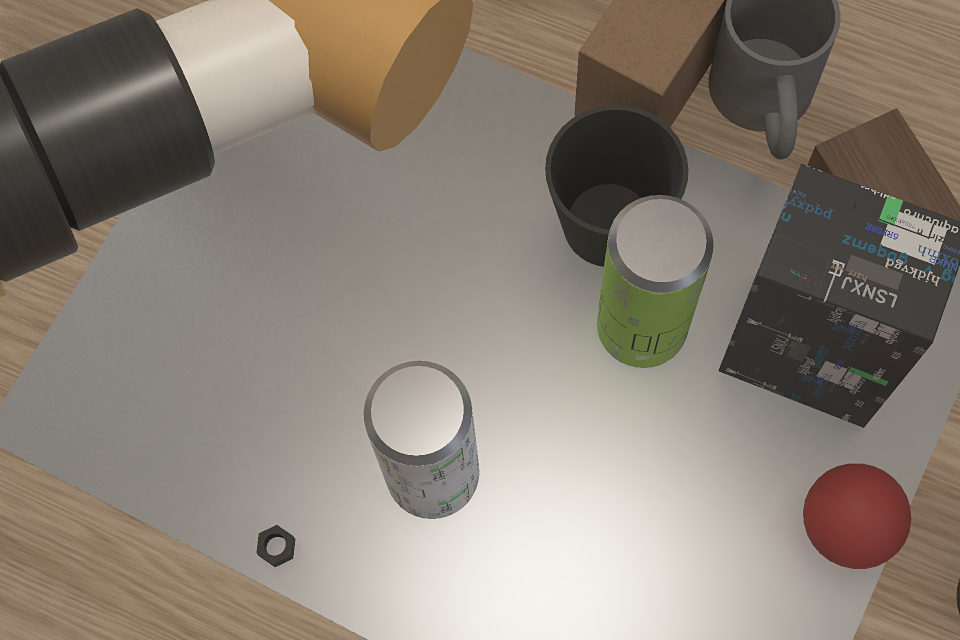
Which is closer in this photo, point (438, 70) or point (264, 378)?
point (438, 70)

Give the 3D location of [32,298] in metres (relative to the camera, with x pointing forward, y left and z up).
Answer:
(0.905, 0.267, 0.013)

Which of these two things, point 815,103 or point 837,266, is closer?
point 837,266

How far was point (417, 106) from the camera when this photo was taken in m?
0.62

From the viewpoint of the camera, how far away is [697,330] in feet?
2.91

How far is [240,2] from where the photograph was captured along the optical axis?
58.0 cm

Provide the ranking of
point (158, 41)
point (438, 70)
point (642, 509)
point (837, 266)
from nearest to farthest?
1. point (158, 41)
2. point (438, 70)
3. point (837, 266)
4. point (642, 509)

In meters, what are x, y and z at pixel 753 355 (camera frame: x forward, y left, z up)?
(0.830, -0.150, -0.019)

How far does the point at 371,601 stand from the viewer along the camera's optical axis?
0.84 meters

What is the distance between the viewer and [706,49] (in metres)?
0.90

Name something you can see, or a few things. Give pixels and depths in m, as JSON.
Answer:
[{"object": "cup", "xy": [610, 171], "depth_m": 0.902}, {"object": "ball", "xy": [857, 516], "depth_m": 0.791}]

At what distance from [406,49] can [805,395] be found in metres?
0.38

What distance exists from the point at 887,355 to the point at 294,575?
0.34m

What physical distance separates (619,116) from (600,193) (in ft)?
0.23

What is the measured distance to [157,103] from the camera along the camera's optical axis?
55.7 cm

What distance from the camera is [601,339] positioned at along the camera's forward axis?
2.874 ft

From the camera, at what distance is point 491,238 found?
0.91m

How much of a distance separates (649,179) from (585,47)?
88 mm
